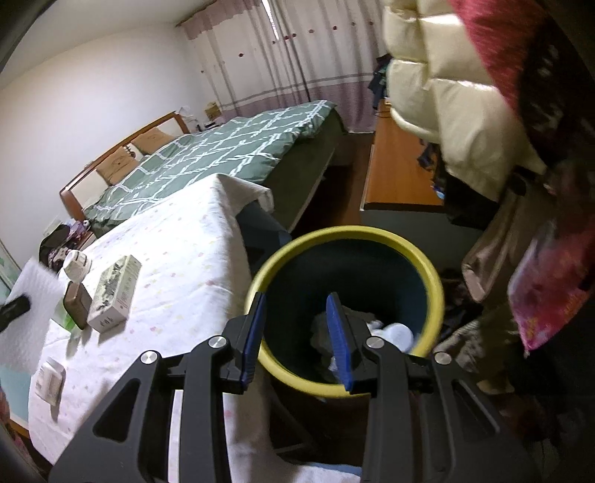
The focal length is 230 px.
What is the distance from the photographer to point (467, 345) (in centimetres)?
29.9

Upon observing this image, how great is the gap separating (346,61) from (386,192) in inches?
98.29

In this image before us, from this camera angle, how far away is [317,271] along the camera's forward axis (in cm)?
35.7

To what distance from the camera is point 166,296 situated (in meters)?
0.256

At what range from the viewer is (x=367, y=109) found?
234.4cm

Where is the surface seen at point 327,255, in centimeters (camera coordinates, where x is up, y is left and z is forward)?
(-1.9, -4.9, 34.7)

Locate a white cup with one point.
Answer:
(76,266)

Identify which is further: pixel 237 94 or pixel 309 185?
pixel 237 94

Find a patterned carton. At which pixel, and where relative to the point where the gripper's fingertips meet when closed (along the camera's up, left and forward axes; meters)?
(115, 294), offset (-0.034, 0.250, 0.110)

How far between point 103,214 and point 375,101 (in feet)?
8.591

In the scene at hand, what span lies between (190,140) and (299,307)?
2.662 metres

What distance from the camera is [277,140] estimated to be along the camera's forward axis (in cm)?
112.2

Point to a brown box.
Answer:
[76, 307]

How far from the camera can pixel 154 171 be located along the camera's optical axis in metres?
1.817

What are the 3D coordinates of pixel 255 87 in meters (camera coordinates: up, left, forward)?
(2.157, 0.543, 2.596)

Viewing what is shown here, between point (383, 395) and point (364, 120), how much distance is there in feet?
9.791

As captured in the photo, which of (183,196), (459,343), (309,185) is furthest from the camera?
(309,185)

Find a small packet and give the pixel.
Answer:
(50, 379)

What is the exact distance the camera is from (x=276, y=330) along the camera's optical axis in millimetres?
304

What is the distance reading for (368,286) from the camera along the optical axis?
35.1 centimetres

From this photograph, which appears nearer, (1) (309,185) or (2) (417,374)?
(2) (417,374)
